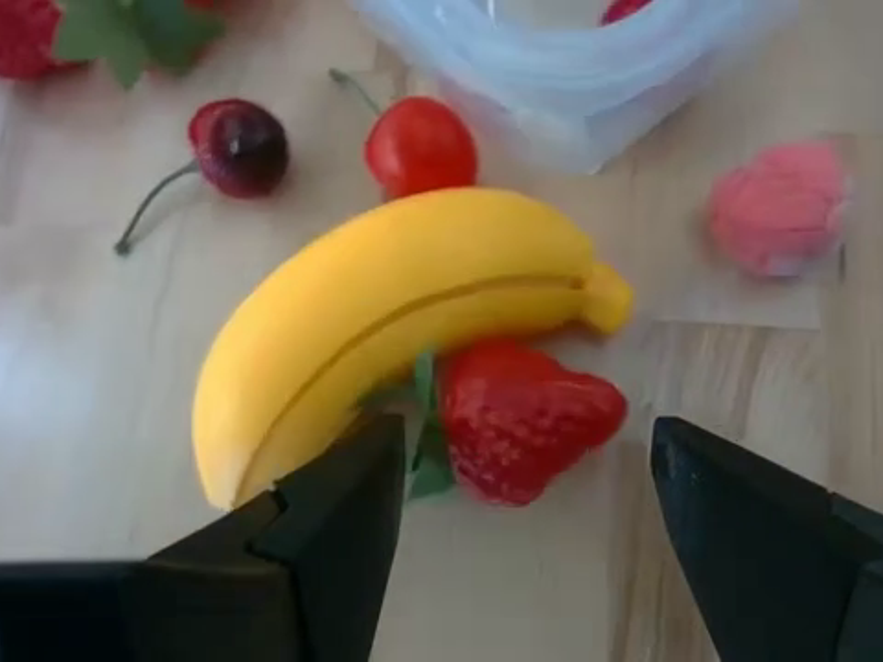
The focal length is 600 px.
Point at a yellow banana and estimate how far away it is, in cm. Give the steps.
Pixel: (390, 322)
Edge pixels: (192, 410), (580, 230)
Span in the image = √((580 - 192)² + (410 - 230)²) = 428 px
True span ≈ 8.6 cm
Depth = focal length × true span / span in the image = 600 × 8.6 / 428 = 12.1 cm
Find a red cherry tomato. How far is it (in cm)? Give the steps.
Pixel: (422, 142)
Edge pixels: (364, 153), (469, 135)
Span in the image = √((469 - 364)² + (153 - 135)²) = 107 px
True span ≈ 2.4 cm
Depth = focal length × true span / span in the image = 600 × 2.4 / 107 = 13.5 cm
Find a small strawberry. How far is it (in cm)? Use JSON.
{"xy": [523, 414], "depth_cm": 11.1}
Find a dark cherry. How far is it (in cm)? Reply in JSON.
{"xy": [240, 146], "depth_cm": 13.8}
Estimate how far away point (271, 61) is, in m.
0.163
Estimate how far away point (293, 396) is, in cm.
11.2
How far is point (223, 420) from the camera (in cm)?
11.5
